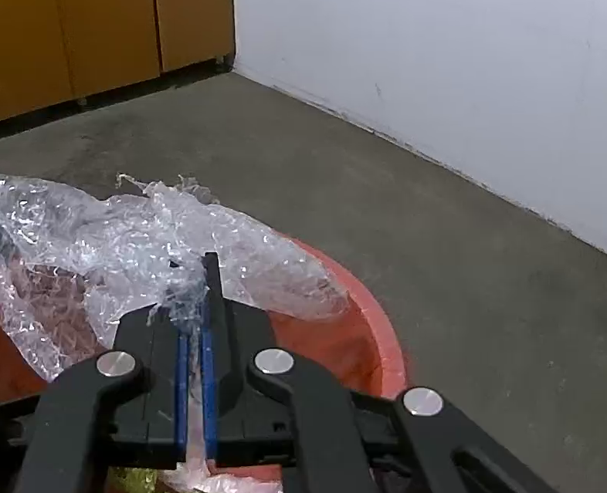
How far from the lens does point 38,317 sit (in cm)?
11.6

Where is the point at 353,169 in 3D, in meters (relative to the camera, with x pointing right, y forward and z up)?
(0.149, 1.395, 0.223)

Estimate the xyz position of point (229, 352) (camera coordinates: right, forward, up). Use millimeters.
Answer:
(-13, 90, -21)

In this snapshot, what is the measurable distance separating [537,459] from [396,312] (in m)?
0.427

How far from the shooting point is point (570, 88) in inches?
39.26

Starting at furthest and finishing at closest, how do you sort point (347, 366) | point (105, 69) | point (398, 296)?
point (105, 69) → point (398, 296) → point (347, 366)

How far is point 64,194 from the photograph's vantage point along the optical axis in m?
0.124

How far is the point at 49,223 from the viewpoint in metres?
0.118

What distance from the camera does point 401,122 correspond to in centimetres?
146.0

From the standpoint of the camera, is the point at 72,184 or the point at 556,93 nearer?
the point at 556,93

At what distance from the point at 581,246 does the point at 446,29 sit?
2.268 feet

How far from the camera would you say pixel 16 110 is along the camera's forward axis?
1.416m

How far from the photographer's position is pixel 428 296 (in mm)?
998

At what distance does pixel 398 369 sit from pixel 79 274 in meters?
0.196

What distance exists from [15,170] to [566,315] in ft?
5.193

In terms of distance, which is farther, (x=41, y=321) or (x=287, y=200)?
(x=287, y=200)

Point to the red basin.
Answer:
[366, 328]

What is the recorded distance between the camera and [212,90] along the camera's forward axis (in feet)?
5.962
